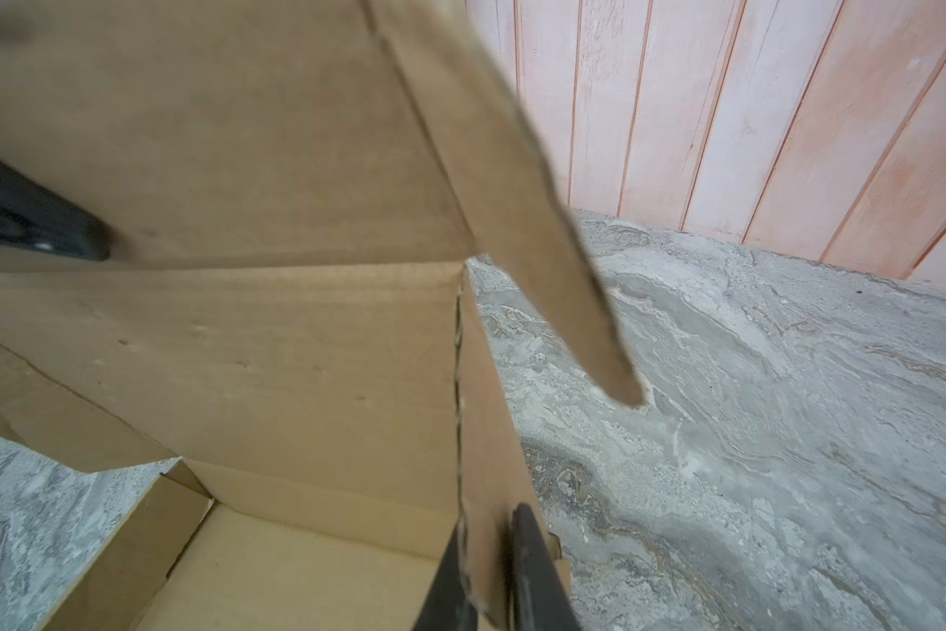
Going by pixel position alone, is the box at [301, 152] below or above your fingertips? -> In the shot, the box at [301, 152] is above the fingertips.
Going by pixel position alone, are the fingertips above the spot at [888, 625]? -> Yes.
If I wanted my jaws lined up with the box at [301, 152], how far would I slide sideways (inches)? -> From here, 1.2 in left.
